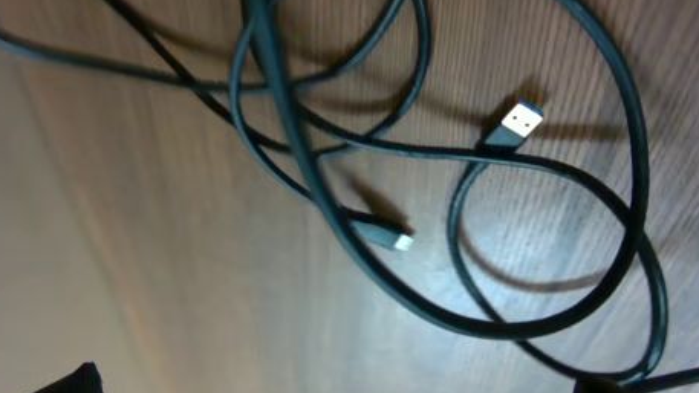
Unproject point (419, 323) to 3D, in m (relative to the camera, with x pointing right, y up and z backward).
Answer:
(0.044, -0.080, -0.311)

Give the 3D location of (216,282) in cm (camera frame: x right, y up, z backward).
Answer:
(-10.8, -6.9, -39.7)

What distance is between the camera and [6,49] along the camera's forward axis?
0.353 meters

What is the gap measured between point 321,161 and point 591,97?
0.138m

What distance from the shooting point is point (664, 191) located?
0.201 meters

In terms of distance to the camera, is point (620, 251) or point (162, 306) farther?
point (162, 306)

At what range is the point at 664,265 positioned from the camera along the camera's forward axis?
0.217m

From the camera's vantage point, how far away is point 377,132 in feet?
0.812

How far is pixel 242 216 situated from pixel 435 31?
186mm

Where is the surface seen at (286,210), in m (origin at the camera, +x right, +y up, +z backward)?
(-0.040, -0.009, -0.312)

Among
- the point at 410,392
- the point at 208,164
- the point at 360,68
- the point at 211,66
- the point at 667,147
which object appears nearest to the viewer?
the point at 667,147

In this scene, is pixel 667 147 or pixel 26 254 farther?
pixel 26 254

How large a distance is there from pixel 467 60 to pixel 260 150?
11.7cm

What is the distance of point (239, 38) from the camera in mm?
241

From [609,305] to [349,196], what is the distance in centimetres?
14.4

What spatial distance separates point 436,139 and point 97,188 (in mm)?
301

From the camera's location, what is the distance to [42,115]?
0.384m

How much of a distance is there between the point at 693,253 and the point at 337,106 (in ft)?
0.565

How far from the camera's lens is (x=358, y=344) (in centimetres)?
35.3

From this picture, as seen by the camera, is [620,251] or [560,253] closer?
[620,251]

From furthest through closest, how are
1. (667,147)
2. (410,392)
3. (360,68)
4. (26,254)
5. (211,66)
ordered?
(26,254), (410,392), (211,66), (360,68), (667,147)

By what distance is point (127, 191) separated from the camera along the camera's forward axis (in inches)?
15.21

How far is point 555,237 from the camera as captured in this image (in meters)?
0.235
